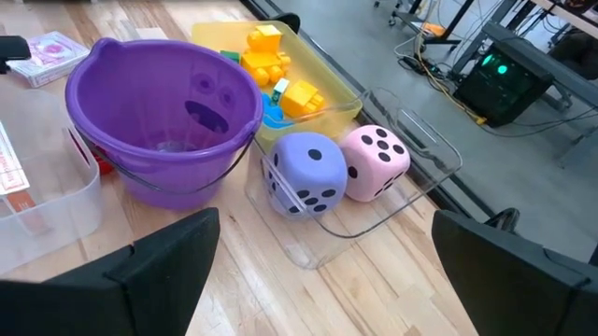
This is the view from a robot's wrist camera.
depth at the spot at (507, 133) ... 2.58 meters.
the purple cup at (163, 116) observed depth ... 0.37 meters.
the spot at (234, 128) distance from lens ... 0.36 meters.
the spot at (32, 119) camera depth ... 0.37 meters.
